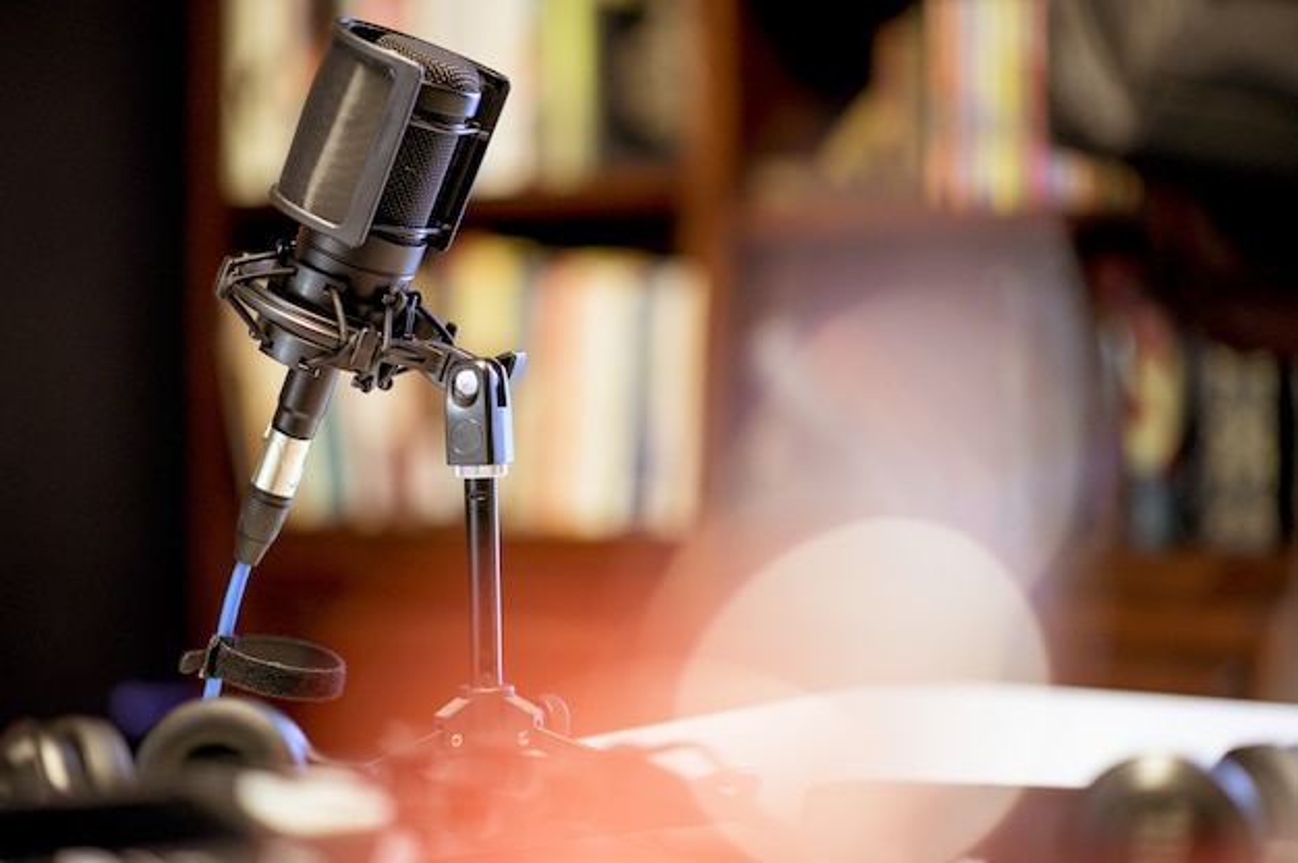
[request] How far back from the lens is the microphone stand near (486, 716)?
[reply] 126 centimetres.
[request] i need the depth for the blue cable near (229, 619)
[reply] 127 centimetres.
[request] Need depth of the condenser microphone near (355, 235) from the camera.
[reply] 121 centimetres.
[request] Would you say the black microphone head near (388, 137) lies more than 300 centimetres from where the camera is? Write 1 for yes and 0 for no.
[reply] 0
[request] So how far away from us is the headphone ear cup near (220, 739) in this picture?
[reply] 139 centimetres.
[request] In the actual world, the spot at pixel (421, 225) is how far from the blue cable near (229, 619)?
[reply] 22 centimetres.
